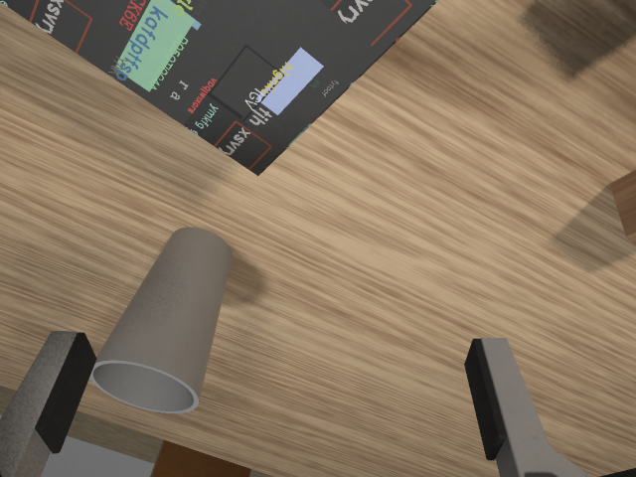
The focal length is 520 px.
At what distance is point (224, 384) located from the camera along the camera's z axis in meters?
0.547

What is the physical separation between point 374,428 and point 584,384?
230 mm

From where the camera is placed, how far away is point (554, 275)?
0.339 metres

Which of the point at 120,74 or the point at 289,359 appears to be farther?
the point at 289,359

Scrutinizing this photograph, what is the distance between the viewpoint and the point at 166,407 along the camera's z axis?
329 millimetres

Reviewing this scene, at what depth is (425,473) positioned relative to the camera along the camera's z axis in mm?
649

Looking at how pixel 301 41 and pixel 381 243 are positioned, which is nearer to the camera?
pixel 301 41

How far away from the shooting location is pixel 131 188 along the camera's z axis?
13.45 inches

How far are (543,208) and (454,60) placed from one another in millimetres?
110

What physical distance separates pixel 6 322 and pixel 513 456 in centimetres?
54.6

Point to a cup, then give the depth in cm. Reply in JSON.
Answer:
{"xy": [168, 327], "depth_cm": 30.1}

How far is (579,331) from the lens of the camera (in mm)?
380

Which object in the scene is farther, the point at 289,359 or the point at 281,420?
the point at 281,420

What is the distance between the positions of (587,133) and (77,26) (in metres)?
0.231

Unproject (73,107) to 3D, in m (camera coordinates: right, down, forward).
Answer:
(-0.142, -0.076, 0.298)

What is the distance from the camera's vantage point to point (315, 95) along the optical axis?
0.157 meters

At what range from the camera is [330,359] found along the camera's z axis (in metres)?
0.470

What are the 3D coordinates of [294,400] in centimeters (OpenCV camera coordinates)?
(-2.5, 17.3, 55.0)
